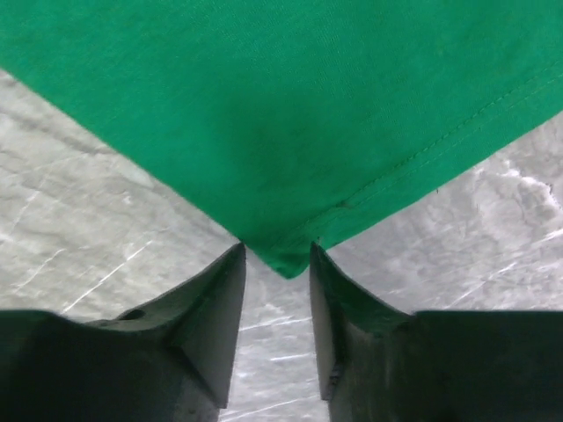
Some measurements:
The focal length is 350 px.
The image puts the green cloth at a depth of 4.6in.
